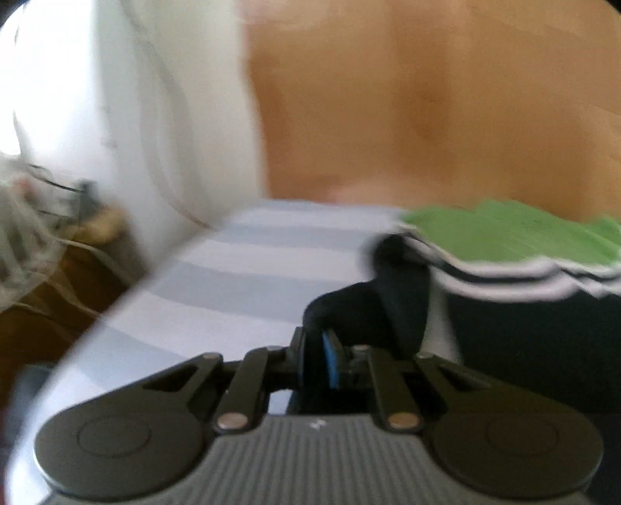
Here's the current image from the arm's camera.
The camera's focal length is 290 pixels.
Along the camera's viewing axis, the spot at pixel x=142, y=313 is 0.27 m out.
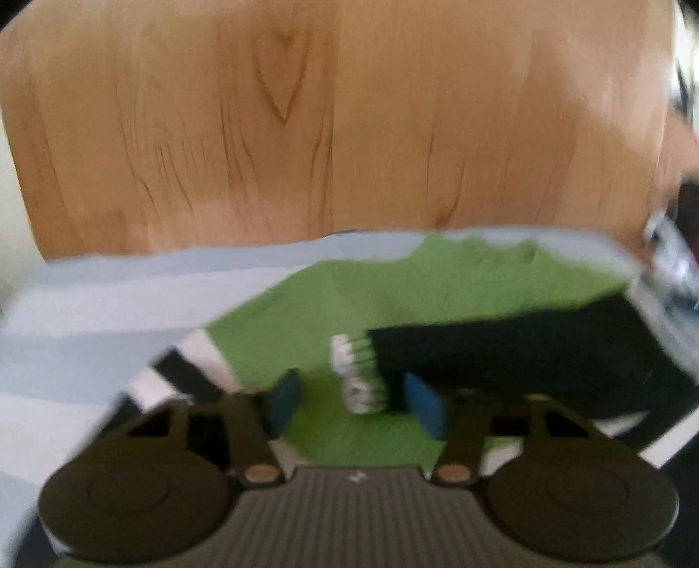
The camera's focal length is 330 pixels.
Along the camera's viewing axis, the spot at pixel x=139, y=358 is 0.17 m out.
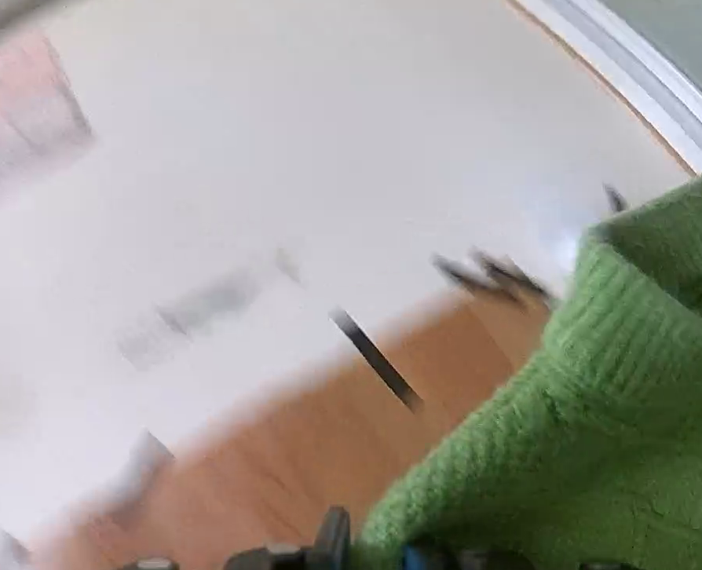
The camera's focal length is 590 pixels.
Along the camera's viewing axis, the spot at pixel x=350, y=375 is 0.69 m out.
